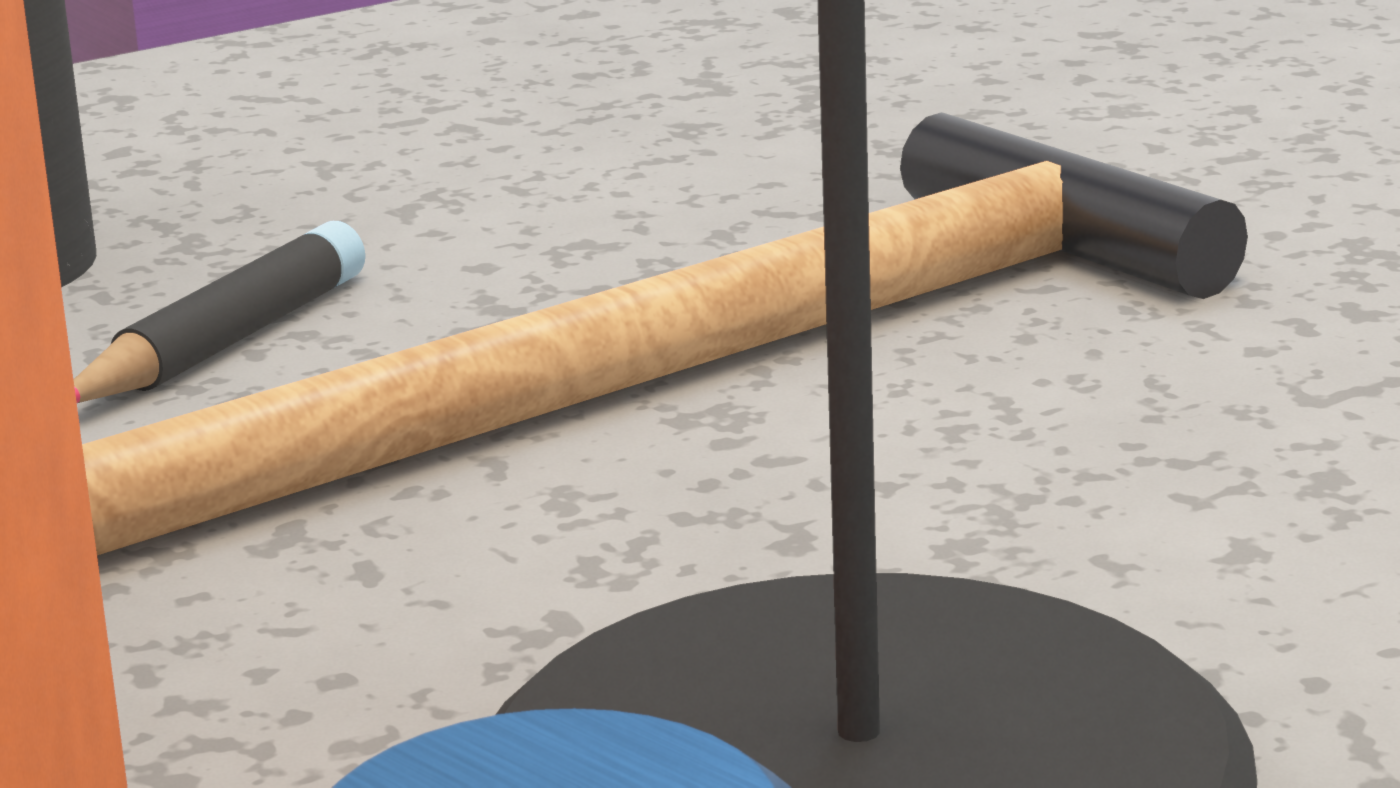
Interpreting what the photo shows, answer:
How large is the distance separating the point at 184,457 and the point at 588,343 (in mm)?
108

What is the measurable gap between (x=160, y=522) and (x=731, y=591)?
5.61 inches

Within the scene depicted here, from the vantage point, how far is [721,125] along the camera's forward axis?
0.94 meters

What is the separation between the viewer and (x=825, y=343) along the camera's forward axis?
0.76 meters

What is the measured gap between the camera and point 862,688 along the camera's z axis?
0.52m

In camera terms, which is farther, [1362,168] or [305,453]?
[1362,168]

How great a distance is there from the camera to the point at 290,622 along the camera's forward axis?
2.038 feet

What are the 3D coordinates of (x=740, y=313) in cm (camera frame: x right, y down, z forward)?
(1.0, -2.0, 73.6)

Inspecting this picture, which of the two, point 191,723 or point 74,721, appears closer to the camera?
point 74,721

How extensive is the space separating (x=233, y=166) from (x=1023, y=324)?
0.28 meters

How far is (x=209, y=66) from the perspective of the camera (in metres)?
1.03

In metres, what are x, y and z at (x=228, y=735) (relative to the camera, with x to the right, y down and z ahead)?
(-0.092, 0.067, 0.576)

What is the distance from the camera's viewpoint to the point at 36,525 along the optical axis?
0.46 meters

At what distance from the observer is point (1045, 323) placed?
76.4cm

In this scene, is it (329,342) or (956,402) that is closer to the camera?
(956,402)

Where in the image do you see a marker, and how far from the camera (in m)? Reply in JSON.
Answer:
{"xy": [223, 312], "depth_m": 0.761}

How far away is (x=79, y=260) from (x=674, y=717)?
351 millimetres

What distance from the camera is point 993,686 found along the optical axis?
544 millimetres
